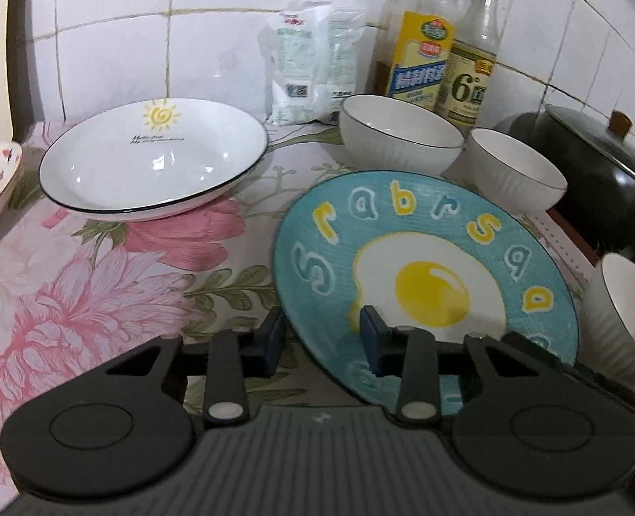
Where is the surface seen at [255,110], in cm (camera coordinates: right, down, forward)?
(-7.9, -18.5, 38.3)

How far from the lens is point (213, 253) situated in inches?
8.04

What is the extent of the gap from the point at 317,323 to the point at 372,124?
0.23m

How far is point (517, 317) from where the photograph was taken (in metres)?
0.19

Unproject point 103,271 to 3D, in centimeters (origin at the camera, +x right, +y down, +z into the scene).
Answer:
(-13.6, 1.1, 17.7)

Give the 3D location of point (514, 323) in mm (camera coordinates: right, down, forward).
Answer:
(131, 45, 189)

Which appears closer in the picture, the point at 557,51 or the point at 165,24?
the point at 165,24

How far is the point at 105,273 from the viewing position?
0.579 ft

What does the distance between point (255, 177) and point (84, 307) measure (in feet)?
0.56

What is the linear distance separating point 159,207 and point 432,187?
0.20 meters

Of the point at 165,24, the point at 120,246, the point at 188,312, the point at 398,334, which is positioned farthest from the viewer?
the point at 165,24

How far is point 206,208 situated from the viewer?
0.764ft

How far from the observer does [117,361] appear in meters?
0.08

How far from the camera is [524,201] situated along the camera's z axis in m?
0.26

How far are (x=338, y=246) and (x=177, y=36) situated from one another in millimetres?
309

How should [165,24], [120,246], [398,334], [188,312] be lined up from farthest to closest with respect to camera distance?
[165,24] → [120,246] → [188,312] → [398,334]

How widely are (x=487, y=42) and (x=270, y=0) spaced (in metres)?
0.28

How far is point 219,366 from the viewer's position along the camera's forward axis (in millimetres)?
80

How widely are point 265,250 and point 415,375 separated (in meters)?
0.15

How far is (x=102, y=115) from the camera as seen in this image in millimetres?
261

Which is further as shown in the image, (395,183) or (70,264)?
(395,183)

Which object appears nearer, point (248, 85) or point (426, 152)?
point (426, 152)

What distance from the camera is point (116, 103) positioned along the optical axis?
0.32 meters
